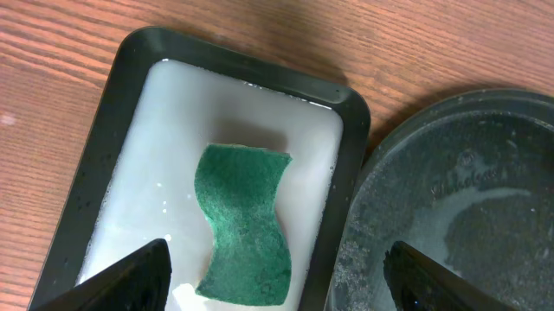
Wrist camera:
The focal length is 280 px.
[INFO] alignment offset from the tool axis to the rectangular black tray at <154, 43>: 3.7 inches to the left; 2.2 inches up
[INFO] L/R offset from the gripper to the green sponge at <239, 171>: 1.1 inches to the left
[INFO] the rectangular black tray at <154, 43> depth value: 8.2 inches
[INFO] the green sponge at <239, 171> forward offset from the jaw tips along the tool axis: 4.2 inches
